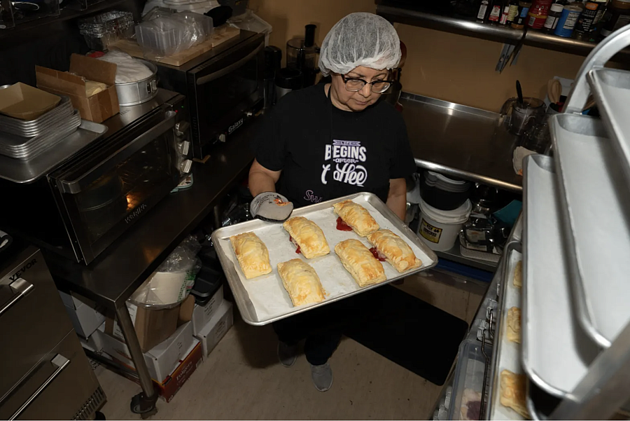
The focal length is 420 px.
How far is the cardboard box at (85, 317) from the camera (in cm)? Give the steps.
Opposite edges: (59, 290), (92, 332)
Physical span: about 22.9 cm
Apparent span = sqrt((92 - 59)^2 + (332 - 290)^2) = 53 px
Distance from the camera = focal length * physical span / apparent span = 420 * 22.9 / 53 = 181.5 cm
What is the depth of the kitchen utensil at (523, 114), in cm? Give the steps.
Opposite edges: (500, 114), (545, 114)
Physical span: about 26.9 cm
Apparent span = 545 - 500 = 45 px
Distance from the camera = focal length * physical span / apparent span = 420 * 26.9 / 45 = 251.1 cm
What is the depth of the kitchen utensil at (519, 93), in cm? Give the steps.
Opposite edges: (517, 79), (520, 103)
Physical span: about 14.1 cm
Apparent span = sqrt((520 - 517)^2 + (103 - 79)^2) = 24 px
Distance from the camera = focal length * physical span / apparent span = 420 * 14.1 / 24 = 246.8 cm
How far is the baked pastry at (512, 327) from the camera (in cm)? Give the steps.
Opposite edges: (513, 306), (513, 342)
Physical span: about 9.8 cm
Apparent span = 342 - 306 = 36 px
Distance from the camera = focal length * physical span / apparent span = 420 * 9.8 / 36 = 114.3 cm
